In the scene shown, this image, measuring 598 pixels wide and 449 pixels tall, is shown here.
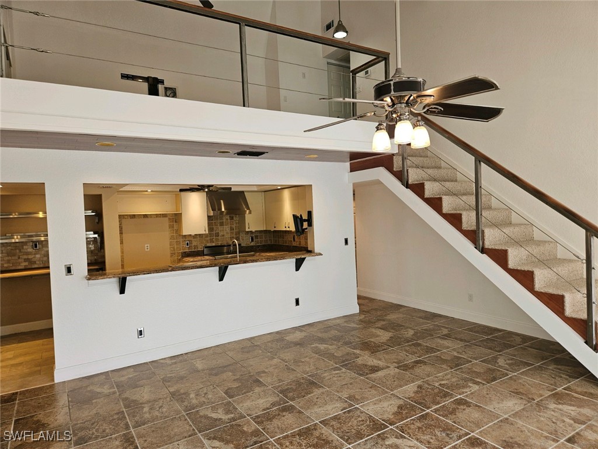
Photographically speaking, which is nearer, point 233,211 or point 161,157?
point 161,157

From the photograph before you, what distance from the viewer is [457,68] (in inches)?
215

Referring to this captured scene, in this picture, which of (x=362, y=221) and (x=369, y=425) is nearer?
(x=369, y=425)

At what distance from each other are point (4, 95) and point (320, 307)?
14.8ft

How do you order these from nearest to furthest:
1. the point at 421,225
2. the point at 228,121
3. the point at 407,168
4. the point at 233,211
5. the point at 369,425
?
1. the point at 369,425
2. the point at 228,121
3. the point at 407,168
4. the point at 421,225
5. the point at 233,211

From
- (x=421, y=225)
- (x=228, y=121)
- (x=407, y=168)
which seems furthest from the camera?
(x=421, y=225)

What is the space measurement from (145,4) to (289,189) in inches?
154

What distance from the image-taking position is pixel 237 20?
13.3 feet

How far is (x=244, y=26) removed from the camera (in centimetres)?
407

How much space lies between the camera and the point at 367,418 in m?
3.02

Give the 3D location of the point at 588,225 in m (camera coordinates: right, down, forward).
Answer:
(2.41, 0.01, 3.21)

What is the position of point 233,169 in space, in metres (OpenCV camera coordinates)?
(-0.87, -0.73, 5.14)

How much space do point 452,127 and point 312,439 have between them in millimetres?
4515

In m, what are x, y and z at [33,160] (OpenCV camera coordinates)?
(-2.70, -0.65, 3.94)

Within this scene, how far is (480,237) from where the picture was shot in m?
4.11

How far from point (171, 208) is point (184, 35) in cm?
303

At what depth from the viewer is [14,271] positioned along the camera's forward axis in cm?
610

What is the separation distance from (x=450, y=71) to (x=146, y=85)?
4.50 m

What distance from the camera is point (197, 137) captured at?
12.6 feet

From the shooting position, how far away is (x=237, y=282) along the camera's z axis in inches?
204

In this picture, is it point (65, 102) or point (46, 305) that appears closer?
point (65, 102)

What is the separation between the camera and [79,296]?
416cm

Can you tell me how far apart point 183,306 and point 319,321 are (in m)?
2.05
